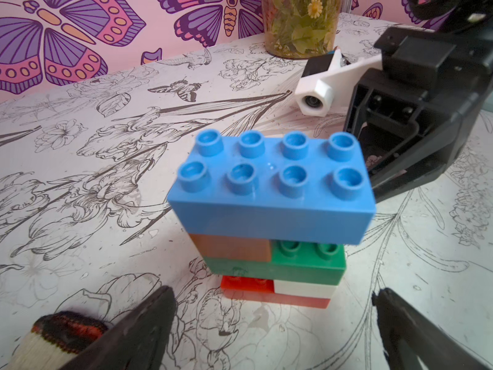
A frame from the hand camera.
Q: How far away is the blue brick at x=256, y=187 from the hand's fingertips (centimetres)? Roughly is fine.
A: 6 cm
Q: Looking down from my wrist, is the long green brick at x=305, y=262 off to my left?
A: nope
